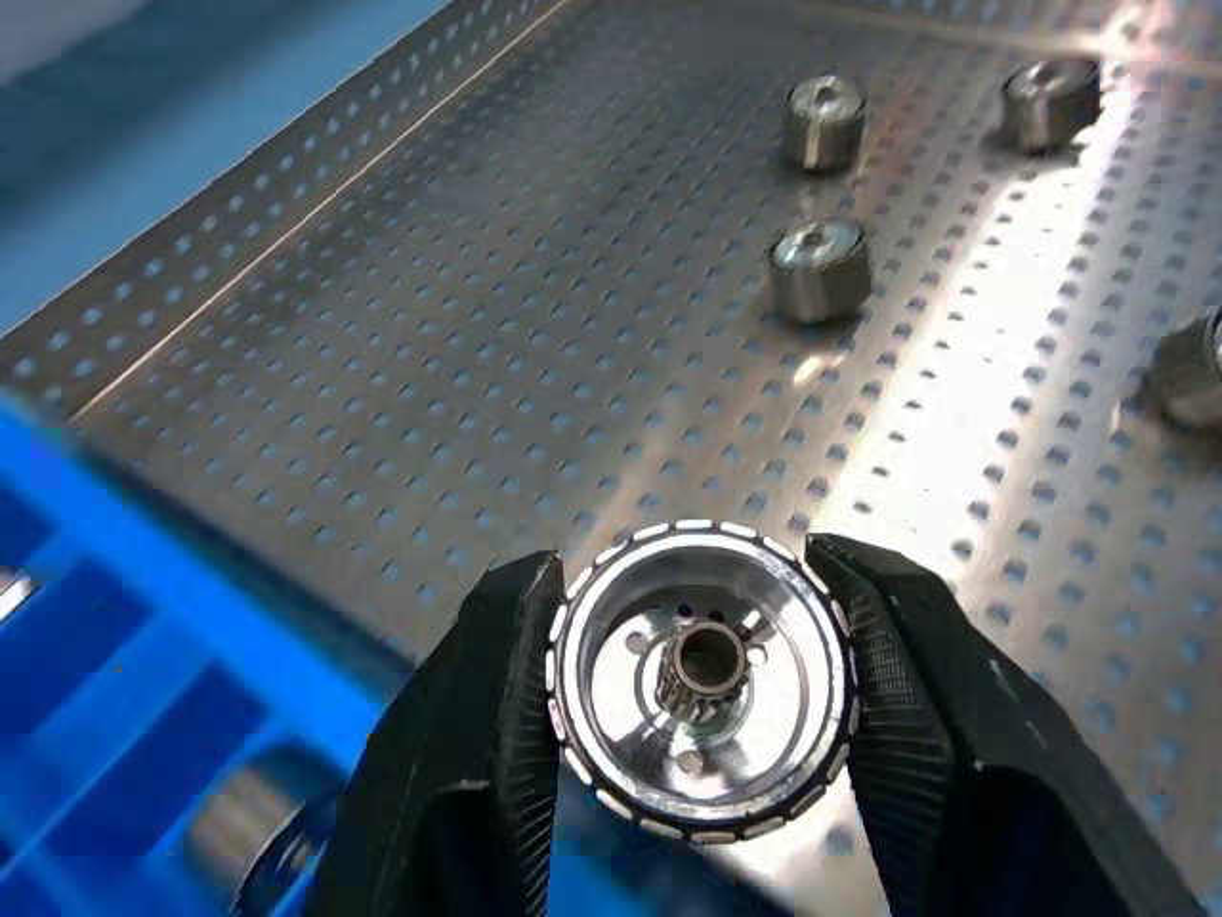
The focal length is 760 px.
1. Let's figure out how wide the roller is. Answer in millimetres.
36 mm.
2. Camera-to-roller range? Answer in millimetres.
93 mm.
